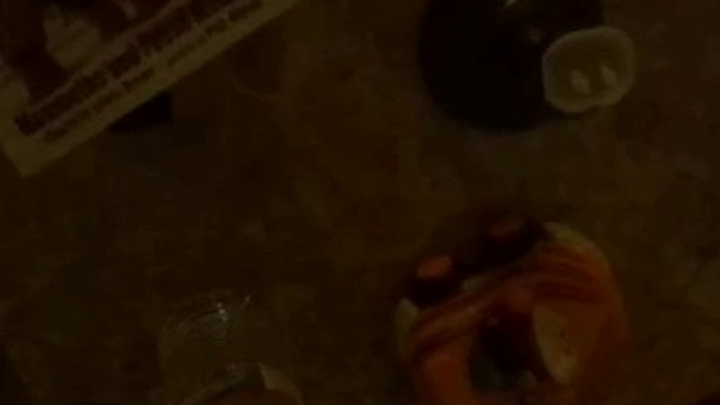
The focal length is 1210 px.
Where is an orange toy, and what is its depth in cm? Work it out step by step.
Location: (508, 325)
Endpoints: (402, 361), (616, 289)
Apparent size = √((616 − 402)² + (361 − 289)²) = 226 px
Actual size ≈ 11.3 cm
Depth = focal length × actual size / apparent size = 1210 × 11.3 / 226 = 60.5 cm
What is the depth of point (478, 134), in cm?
62.3
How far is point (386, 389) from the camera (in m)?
0.669
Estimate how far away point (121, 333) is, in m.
0.633
